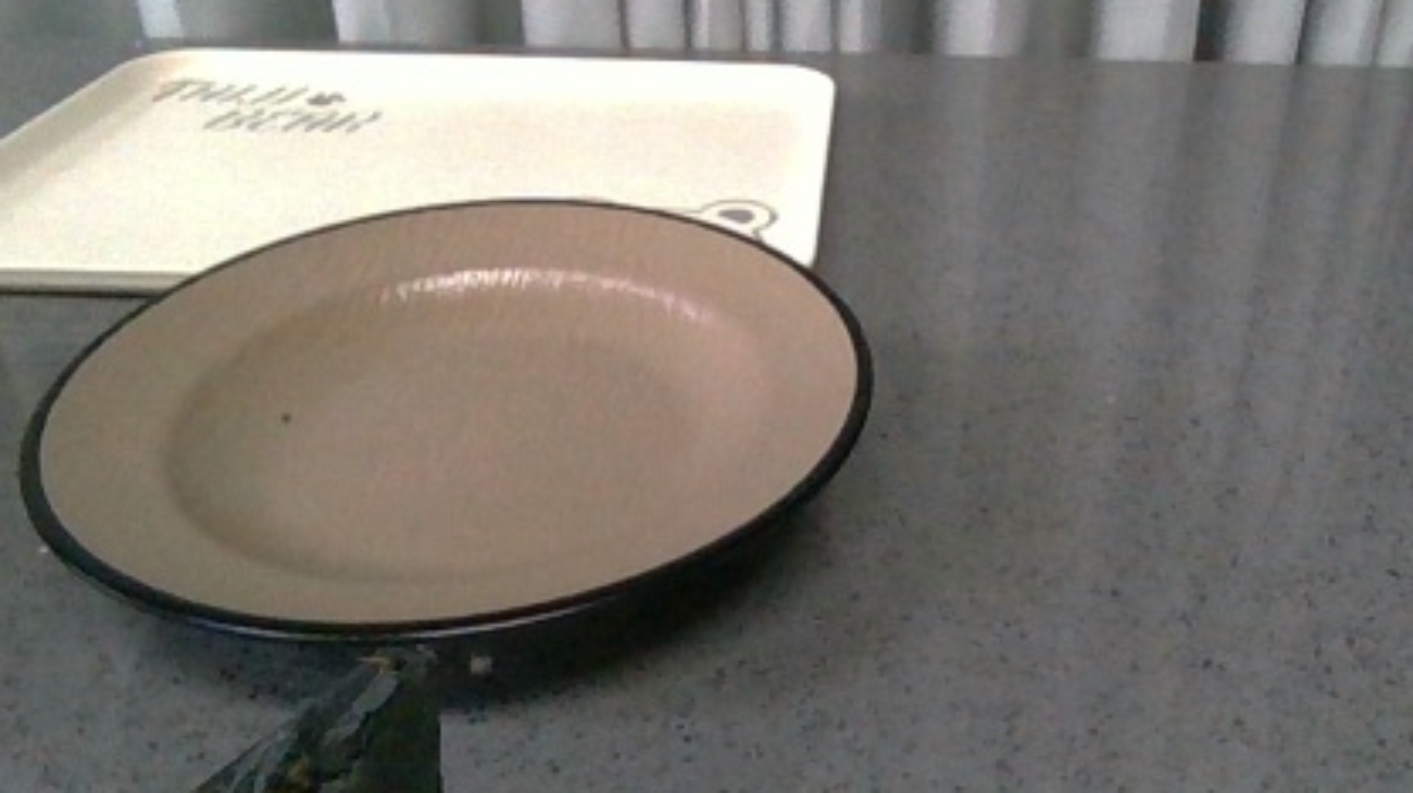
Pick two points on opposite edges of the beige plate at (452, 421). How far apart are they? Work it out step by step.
Actual size ≈ 21.8 cm
Edges: (30, 504), (861, 338)
Apparent size = sqrt((861 - 30)^2 + (504 - 338)^2) = 847 px
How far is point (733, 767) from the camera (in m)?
0.316
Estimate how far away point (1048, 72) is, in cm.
79.4
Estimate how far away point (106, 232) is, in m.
0.562
